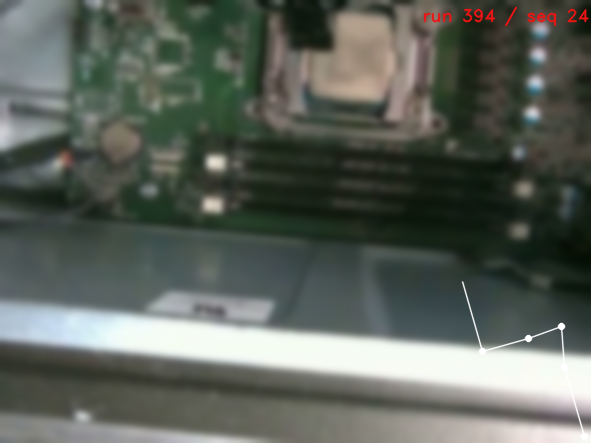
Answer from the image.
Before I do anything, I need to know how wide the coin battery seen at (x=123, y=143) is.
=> roughly 22 mm
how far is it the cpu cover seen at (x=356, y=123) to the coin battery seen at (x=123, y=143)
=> roughly 119 mm
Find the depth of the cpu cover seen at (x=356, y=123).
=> roughly 213 mm
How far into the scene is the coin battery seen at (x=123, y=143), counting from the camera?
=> roughly 212 mm
